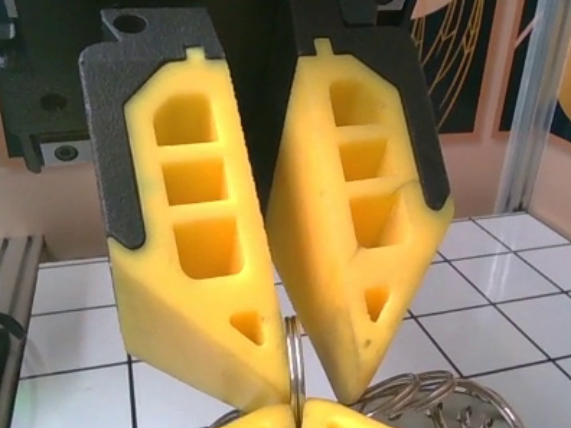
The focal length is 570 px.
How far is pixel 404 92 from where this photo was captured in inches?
4.61

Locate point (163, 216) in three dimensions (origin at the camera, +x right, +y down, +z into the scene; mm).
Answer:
(-20, 1, 95)

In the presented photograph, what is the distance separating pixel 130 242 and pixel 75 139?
63mm

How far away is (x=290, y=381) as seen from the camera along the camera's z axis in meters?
0.09

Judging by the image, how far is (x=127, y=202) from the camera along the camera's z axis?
0.308ft

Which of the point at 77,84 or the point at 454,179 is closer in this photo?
the point at 77,84

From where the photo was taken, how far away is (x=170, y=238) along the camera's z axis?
0.308ft

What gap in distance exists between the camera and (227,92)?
0.349ft

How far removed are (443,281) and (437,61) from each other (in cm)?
32.6

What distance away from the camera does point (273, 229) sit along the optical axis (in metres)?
0.14

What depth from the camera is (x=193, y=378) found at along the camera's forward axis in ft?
0.33

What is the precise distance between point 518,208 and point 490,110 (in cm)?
17.6

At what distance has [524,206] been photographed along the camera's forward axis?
3.049 ft

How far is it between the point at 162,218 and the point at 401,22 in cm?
9.4

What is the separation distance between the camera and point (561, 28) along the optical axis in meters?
0.81

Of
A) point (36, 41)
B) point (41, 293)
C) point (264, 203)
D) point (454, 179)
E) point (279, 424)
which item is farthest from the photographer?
point (454, 179)

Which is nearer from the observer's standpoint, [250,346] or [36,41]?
[250,346]

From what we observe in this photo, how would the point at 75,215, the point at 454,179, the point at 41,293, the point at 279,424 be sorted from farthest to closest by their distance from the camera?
the point at 454,179
the point at 75,215
the point at 41,293
the point at 279,424

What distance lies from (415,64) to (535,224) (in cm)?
79.6

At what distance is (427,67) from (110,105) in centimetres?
77.1

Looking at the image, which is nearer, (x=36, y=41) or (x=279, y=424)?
(x=279, y=424)

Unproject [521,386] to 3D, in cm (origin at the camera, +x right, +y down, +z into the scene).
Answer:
(21.9, 16.1, 52.5)

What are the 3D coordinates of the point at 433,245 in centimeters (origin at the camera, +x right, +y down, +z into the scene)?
(2.8, 0.6, 10.8)
